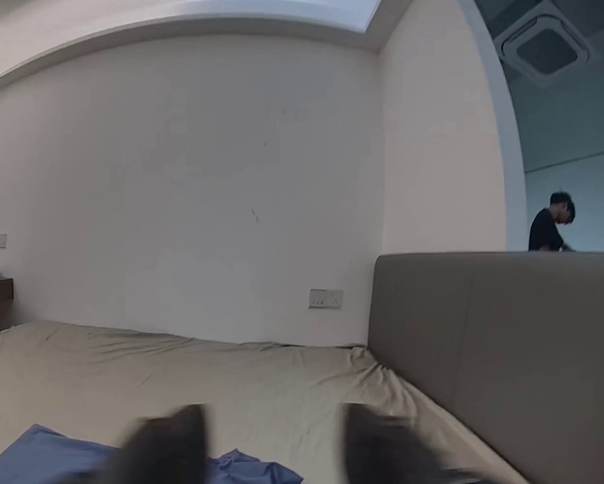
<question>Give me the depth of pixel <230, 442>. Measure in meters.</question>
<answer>0.49</answer>
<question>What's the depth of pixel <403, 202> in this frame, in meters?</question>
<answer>1.25</answer>
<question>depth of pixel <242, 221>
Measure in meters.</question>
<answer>1.34</answer>
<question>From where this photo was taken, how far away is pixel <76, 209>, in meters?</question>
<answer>1.20</answer>
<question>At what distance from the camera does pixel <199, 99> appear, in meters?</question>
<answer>1.35</answer>
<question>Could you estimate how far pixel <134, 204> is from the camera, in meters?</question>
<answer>1.26</answer>
